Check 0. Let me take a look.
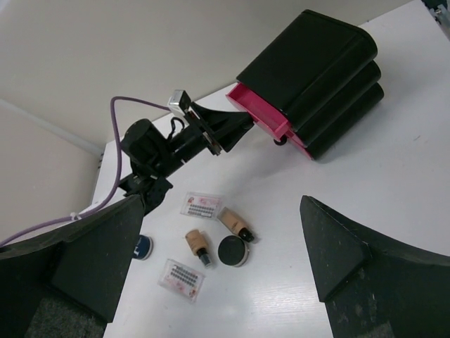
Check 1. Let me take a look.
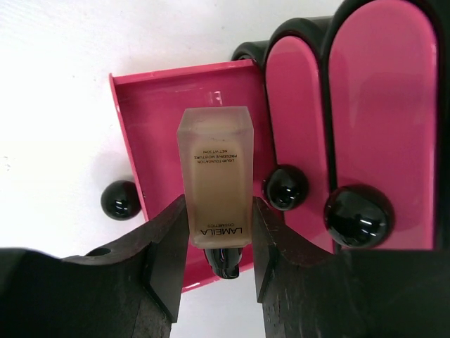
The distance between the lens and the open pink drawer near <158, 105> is 220 mm.
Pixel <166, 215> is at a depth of 111 mm.
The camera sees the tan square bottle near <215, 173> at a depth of 121 mm.
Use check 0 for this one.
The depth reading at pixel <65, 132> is 1025 mm.
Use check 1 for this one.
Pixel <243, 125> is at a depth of 118 mm.
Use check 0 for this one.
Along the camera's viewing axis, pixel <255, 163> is 676 mm out.
